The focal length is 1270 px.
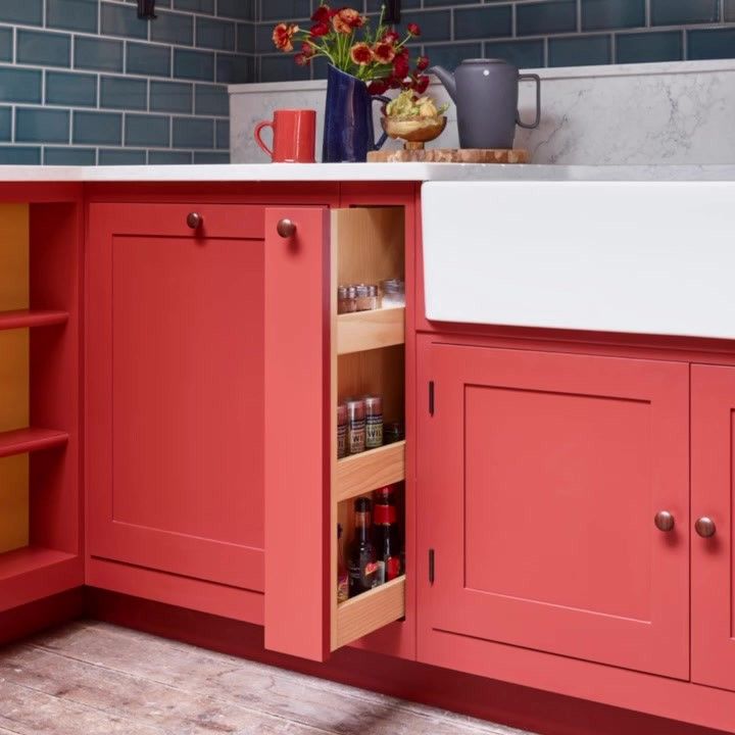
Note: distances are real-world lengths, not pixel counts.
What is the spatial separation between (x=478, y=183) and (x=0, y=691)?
133 cm

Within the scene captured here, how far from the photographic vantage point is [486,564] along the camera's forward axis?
2.23 meters

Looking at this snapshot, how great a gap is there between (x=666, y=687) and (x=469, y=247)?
791 mm

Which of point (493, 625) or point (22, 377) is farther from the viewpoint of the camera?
point (22, 377)

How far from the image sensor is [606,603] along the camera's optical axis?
6.90 feet

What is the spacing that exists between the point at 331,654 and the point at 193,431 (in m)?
0.53

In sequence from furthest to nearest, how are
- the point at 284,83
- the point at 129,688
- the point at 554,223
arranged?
the point at 284,83 → the point at 129,688 → the point at 554,223

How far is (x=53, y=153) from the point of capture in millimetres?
3023

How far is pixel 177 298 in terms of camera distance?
2.61m

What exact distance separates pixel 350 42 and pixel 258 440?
0.99 m

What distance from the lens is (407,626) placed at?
2.33 metres

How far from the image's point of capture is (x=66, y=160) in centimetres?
307

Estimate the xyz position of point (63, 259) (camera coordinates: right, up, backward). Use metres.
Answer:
(-0.66, 0.23, -2.76)

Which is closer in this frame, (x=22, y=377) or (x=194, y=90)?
(x=22, y=377)

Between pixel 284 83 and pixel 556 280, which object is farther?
pixel 284 83

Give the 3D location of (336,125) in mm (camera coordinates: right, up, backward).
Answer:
(-69, 535, -2809)

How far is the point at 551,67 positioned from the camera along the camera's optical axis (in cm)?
295

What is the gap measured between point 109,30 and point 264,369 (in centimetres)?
127

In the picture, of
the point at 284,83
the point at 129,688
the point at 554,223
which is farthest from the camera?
the point at 284,83

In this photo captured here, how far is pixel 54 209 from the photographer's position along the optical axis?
9.07 feet

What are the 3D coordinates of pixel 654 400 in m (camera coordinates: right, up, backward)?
(0.46, -0.05, -2.03)

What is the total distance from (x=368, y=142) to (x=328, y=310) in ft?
2.86

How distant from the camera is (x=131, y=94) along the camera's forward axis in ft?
10.6
